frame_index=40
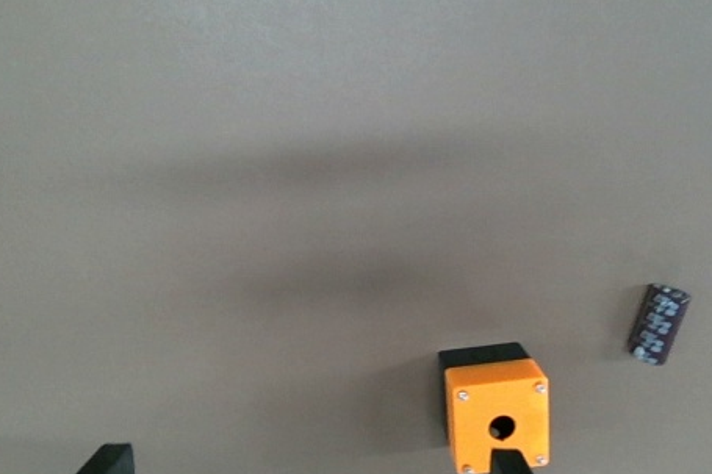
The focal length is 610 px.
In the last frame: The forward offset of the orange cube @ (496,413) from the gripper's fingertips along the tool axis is 28.3 centimeters.
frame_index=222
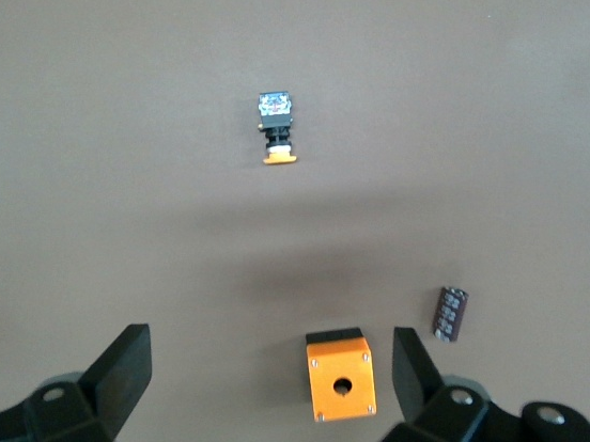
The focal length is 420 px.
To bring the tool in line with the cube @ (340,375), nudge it right.
